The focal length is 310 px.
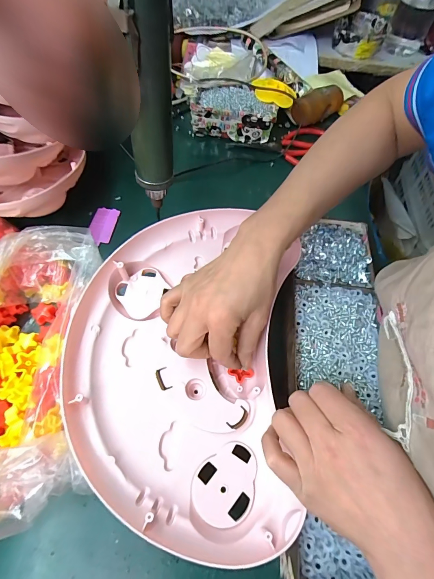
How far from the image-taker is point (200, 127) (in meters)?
0.549

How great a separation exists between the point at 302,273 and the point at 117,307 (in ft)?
0.737

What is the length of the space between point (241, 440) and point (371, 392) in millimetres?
142

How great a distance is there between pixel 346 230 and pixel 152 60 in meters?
0.300

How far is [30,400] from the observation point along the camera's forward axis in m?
0.293

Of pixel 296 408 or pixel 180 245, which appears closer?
pixel 296 408

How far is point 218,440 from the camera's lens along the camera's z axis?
0.289 m

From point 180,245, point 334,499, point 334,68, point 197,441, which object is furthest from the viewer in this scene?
point 334,68

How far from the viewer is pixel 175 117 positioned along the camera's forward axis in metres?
0.583

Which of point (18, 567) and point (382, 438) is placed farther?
point (18, 567)

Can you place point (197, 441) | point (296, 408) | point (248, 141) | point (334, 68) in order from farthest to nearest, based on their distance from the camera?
point (334, 68), point (248, 141), point (197, 441), point (296, 408)

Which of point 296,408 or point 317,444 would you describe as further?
point 296,408

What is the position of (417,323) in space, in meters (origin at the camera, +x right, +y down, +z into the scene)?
(0.138, 0.024, 0.213)

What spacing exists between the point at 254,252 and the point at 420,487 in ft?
0.706

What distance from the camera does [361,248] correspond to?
39.5 cm

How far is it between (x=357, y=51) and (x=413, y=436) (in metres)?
0.738

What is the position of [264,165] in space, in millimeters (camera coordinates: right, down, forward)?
(81, -213, 531)

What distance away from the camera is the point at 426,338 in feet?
0.669

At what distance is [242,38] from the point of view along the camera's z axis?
0.610 metres

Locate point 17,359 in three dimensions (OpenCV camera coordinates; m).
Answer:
(-0.208, 0.073, 0.322)

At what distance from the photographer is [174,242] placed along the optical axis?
1.257 ft

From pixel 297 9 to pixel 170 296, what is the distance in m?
0.634

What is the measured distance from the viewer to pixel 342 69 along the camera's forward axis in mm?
665
